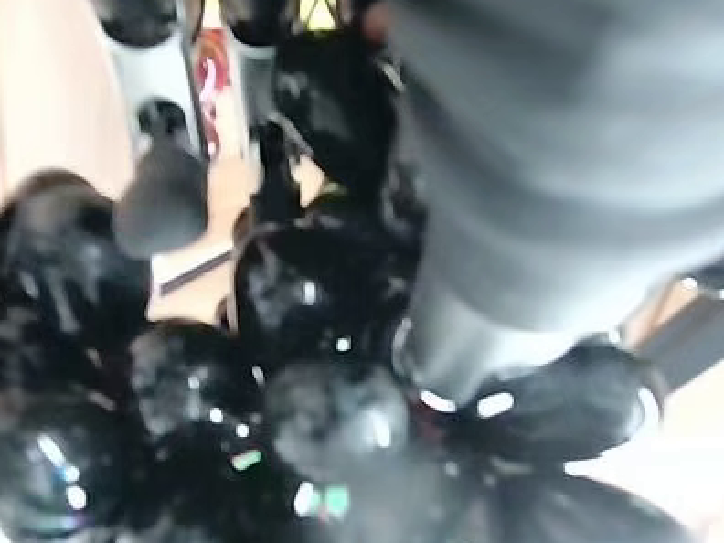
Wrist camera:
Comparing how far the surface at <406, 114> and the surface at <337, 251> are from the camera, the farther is the surface at <337, 251>.
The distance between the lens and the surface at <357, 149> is 11.8 cm.
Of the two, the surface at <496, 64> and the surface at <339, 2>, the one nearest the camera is the surface at <496, 64>.
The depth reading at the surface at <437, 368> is 8.3 cm.
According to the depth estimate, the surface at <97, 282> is 10.9 cm from the camera.
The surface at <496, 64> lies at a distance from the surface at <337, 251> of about 6.1 cm.
